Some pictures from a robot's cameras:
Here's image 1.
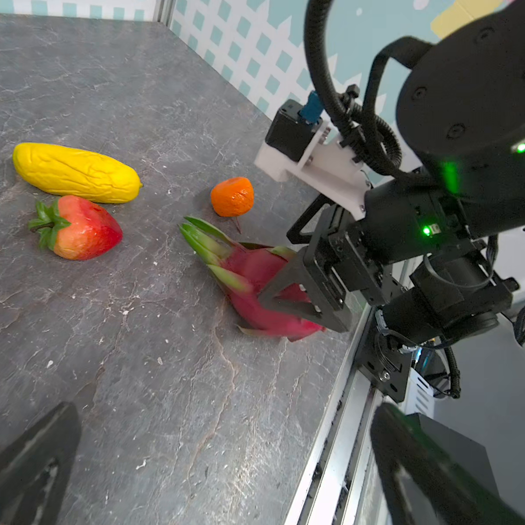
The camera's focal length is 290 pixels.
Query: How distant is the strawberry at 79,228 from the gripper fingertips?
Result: About 22.0 cm
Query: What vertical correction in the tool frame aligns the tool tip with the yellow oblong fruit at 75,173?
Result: Up 2.1 cm
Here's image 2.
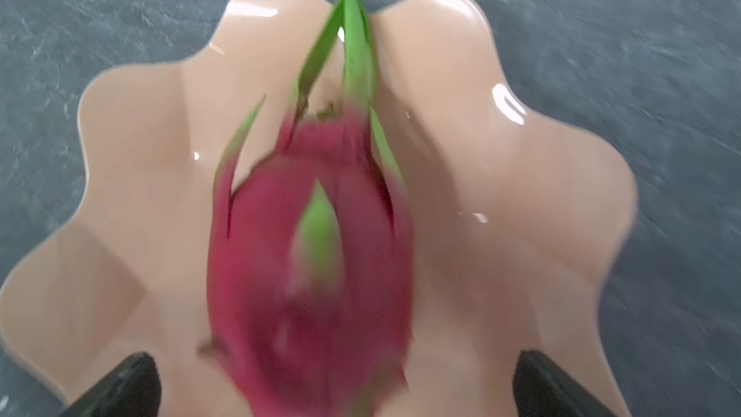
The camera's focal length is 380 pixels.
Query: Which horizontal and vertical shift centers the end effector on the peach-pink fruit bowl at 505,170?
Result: Right 8.2 cm; up 0.6 cm
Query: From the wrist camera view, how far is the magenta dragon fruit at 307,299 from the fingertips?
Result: About 3.2 cm
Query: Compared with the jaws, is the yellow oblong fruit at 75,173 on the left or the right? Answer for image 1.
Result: Left
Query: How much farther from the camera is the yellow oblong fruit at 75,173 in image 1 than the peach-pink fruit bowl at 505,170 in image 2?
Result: 12.6 cm
